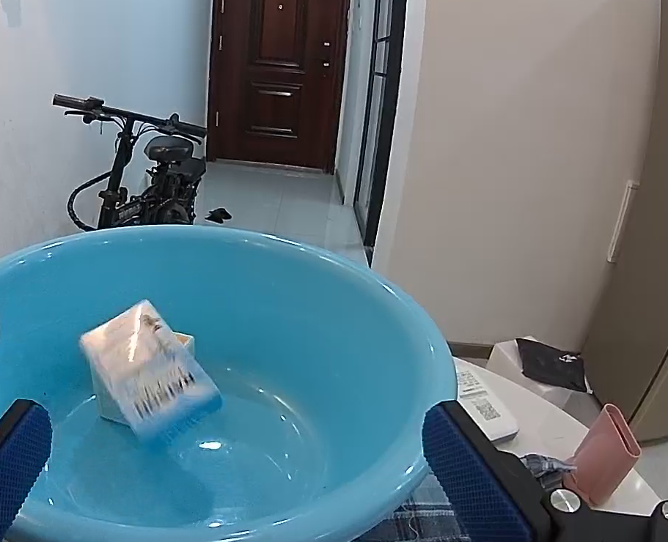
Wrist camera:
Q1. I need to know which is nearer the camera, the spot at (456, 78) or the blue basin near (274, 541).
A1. The blue basin near (274, 541).

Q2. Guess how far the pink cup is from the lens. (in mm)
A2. 290 millimeters.

